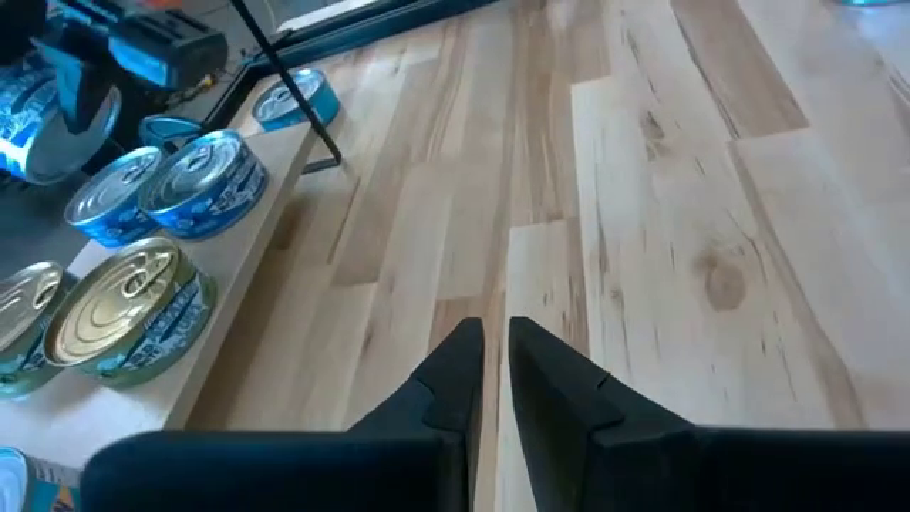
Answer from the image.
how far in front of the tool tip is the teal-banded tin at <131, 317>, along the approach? 120 millimetres
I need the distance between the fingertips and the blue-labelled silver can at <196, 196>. 276 millimetres
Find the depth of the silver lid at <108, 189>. 361 millimetres
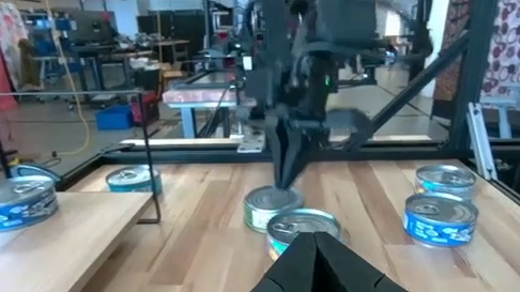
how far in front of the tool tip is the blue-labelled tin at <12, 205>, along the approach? 247 millimetres
